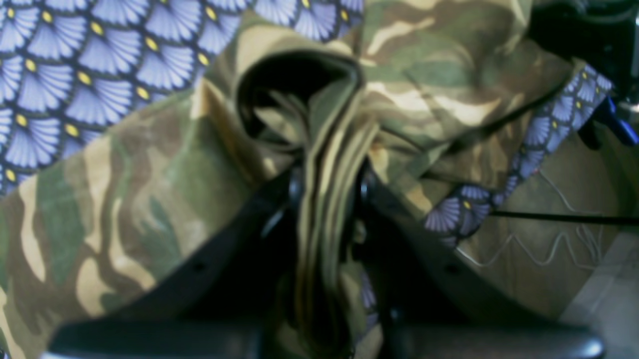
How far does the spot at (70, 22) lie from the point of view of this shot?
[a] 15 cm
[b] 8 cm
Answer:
a
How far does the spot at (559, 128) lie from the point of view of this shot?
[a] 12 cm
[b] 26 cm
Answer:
b
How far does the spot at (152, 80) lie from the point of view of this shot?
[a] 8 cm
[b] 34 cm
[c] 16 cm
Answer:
c
